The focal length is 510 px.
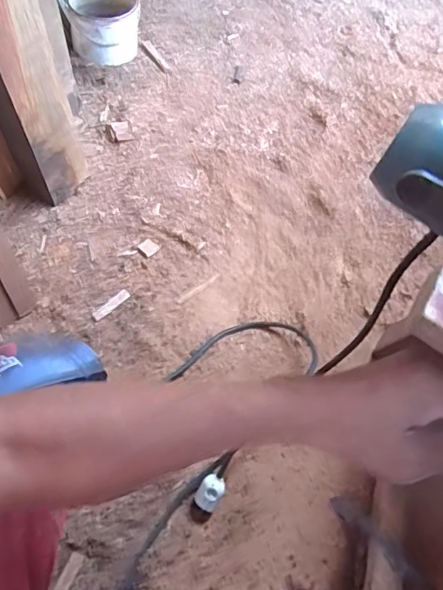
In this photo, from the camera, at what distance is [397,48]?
5.154 feet

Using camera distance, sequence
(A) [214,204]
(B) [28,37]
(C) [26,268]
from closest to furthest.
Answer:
1. (B) [28,37]
2. (C) [26,268]
3. (A) [214,204]

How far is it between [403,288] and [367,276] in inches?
3.05

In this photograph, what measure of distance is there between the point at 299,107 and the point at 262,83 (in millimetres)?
138

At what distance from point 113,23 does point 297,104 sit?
0.538m

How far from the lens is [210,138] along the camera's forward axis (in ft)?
4.002

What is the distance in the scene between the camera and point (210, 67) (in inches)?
54.47

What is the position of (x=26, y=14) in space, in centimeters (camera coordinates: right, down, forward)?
(-31.7, -45.7, 74.2)

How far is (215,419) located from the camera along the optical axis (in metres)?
0.375

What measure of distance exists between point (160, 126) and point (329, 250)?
52.2 centimetres

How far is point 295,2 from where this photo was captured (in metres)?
1.617

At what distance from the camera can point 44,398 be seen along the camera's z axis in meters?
0.382

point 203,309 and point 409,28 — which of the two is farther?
point 409,28

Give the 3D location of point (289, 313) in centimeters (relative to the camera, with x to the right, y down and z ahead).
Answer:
(12.9, 2.6, 102.8)

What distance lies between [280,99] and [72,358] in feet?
3.653

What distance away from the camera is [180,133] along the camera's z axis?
121.9 cm

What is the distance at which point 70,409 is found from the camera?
0.374 m

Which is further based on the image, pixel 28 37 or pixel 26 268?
pixel 26 268

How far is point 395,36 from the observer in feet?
5.257

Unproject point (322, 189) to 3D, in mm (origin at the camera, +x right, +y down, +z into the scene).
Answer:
(233, -253, 1177)

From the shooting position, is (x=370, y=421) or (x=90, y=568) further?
(x=90, y=568)

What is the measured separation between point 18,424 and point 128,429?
77 millimetres

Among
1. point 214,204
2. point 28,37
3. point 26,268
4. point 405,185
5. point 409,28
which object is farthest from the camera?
point 409,28
